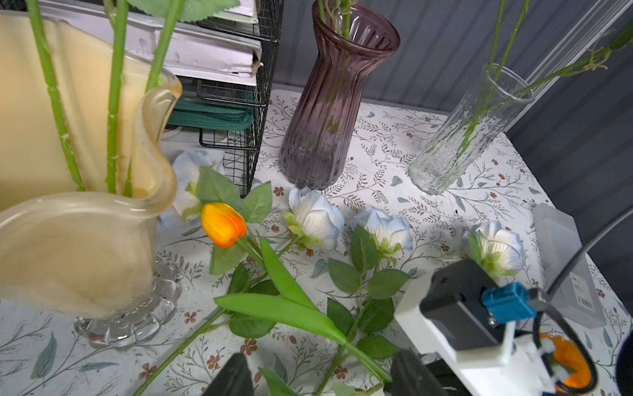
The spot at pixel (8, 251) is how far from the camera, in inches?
From the viewpoint of this photo, the spot at pixel (8, 251) is 4.1 in away.
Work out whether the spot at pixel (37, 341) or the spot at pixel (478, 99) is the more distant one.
Seen from the camera, of the spot at pixel (37, 341) and the spot at pixel (478, 99) the further one is the spot at pixel (478, 99).
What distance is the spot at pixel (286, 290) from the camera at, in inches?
In camera coordinates, the spot at pixel (286, 290) has a depth of 9.5 in.
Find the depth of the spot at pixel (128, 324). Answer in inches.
The range from the camera to the spot at pixel (128, 324) is 10.5 in.
